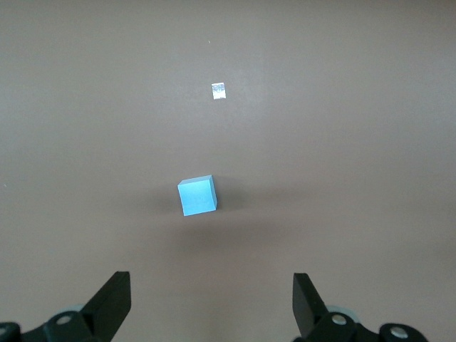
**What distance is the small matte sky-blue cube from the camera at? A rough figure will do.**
The small matte sky-blue cube sits 51 centimetres from the camera.

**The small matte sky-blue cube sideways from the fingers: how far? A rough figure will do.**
The lateral shift required before the jaws line up with the small matte sky-blue cube is 5 centimetres left.

